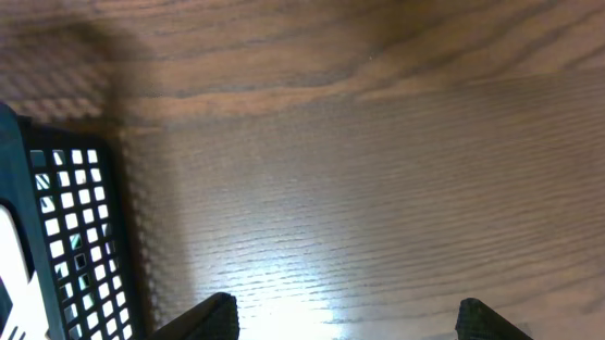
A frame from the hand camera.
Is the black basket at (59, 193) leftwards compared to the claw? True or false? True.
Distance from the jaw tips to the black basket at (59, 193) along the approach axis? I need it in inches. About 4.0 inches.
